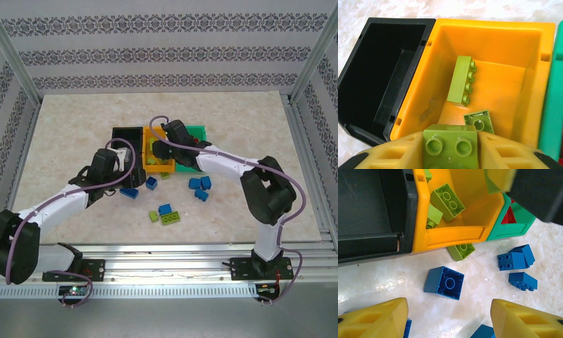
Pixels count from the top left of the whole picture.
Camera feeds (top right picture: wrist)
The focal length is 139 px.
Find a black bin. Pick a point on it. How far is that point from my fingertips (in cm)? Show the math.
Where the fingertips would meet: at (451, 138), depth ~ 9.3 cm
Black bin: at (359, 66), depth ~ 20.3 cm
Ahead = object depth - fingertip depth = 20.3 - 9.3 = 11.0 cm
Right of the fingertips ~ -13.6 cm
Down from the fingertips ~ -6.3 cm
Total distance = sqrt(ahead**2 + right**2 + down**2) = sqrt(11.0**2 + (-13.6)**2 + (-6.3)**2) = 18.6 cm
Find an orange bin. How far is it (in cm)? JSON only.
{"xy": [489, 35], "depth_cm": 14.6}
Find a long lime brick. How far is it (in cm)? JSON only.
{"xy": [461, 79], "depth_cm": 17.8}
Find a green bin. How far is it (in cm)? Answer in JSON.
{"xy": [554, 105], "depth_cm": 9.8}
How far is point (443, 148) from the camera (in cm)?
7.7
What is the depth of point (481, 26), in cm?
14.0
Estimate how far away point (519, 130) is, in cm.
11.8
